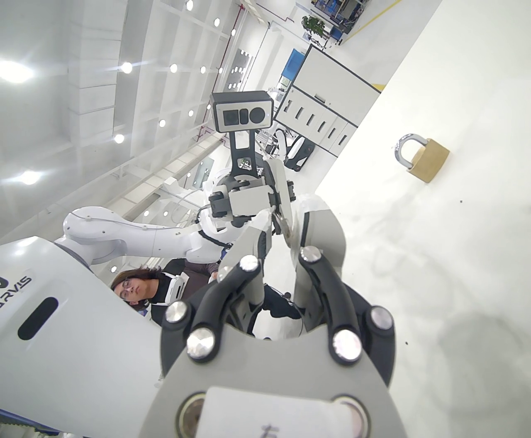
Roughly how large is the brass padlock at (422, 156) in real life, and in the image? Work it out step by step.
Real span: about 6.1 cm
Endpoints: (398, 141), (440, 168)
Apparent span = sqrt((440 - 398)^2 + (168 - 141)^2) = 50 px
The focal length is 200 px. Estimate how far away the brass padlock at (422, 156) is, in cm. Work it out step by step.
Depth = focal length * real span / apparent span = 200 * 6.1 / 50 = 24.4 cm
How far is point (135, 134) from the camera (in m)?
3.930
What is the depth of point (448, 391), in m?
0.135
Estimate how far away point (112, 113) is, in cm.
314.3
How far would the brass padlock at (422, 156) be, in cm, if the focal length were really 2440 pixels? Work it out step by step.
Depth = focal length * real span / apparent span = 2440 * 6.1 / 50 = 297.7 cm
